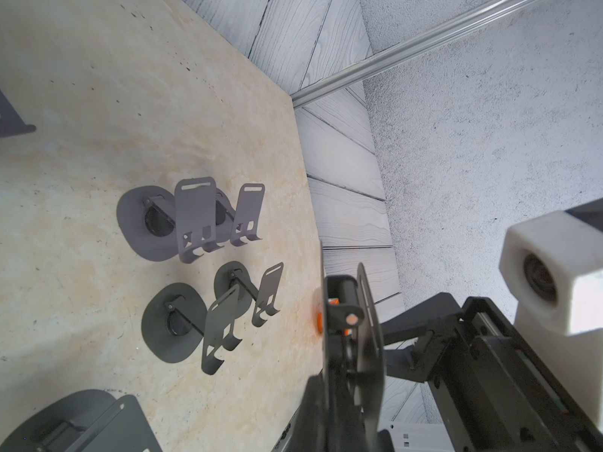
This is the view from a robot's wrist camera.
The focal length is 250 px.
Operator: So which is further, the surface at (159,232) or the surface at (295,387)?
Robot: the surface at (295,387)
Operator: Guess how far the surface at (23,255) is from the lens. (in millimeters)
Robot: 209 millimeters
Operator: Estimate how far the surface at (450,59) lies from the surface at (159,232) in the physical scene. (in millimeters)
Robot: 758 millimeters
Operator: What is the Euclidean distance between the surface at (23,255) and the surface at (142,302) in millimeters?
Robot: 100 millimeters
